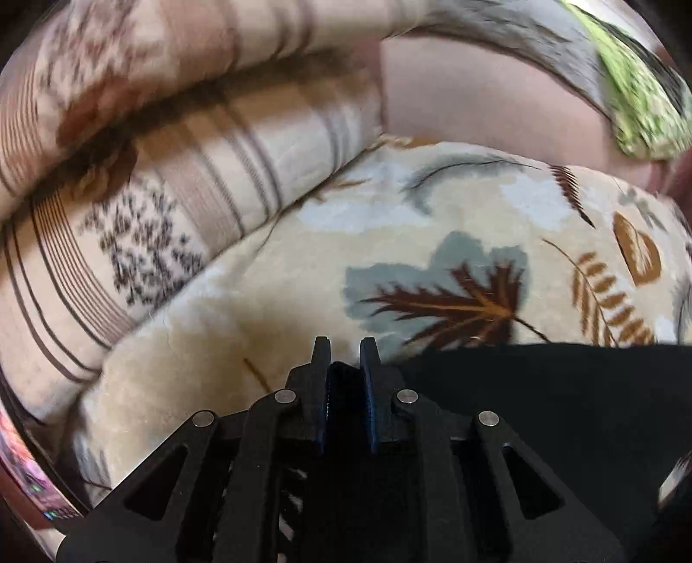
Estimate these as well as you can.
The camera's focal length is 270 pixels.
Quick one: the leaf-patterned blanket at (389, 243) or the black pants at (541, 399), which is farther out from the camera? The leaf-patterned blanket
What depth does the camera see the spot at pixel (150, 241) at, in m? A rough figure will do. About 0.13 metres
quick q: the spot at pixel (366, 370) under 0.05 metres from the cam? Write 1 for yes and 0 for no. 0
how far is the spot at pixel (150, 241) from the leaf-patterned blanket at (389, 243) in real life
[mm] About 167 millimetres
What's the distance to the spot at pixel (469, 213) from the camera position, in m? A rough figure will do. About 0.22 metres
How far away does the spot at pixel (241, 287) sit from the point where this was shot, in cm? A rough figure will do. About 17 centimetres
